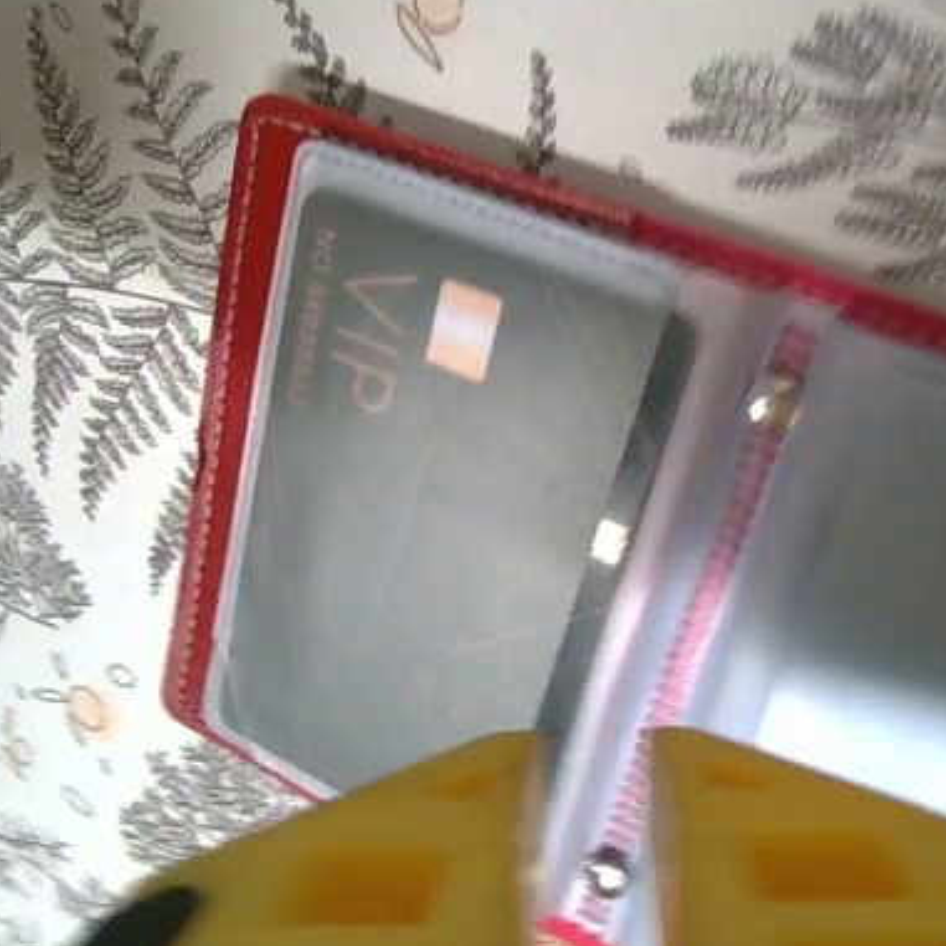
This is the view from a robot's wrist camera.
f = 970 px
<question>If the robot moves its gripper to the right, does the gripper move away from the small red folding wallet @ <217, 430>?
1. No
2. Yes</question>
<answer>2. Yes</answer>
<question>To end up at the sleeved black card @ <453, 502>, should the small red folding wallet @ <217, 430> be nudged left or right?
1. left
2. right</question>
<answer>2. right</answer>
